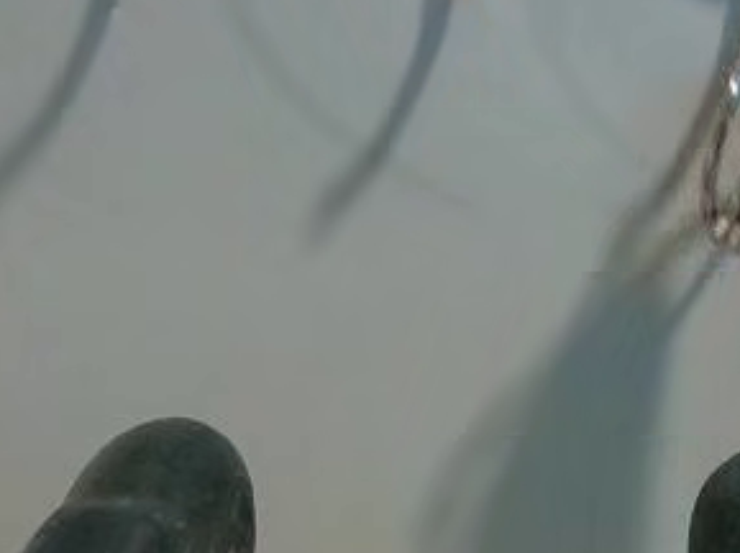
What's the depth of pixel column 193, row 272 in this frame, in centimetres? Pixel column 193, row 272 appears at a camera distance of 22.3 centimetres.
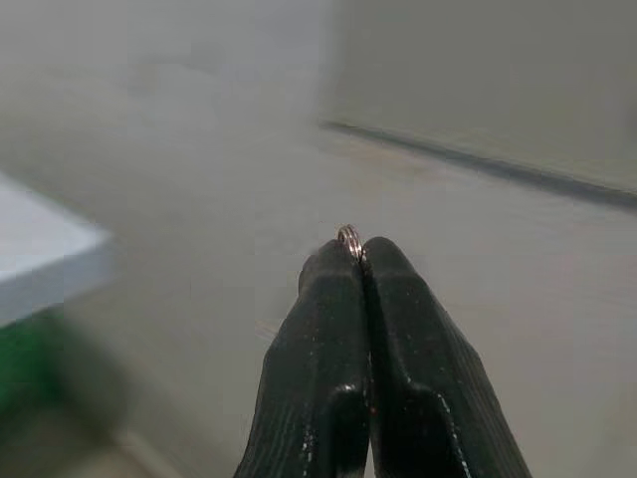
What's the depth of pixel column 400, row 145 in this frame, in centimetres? Pixel column 400, row 145 appears at a camera distance of 29.9 centimetres.
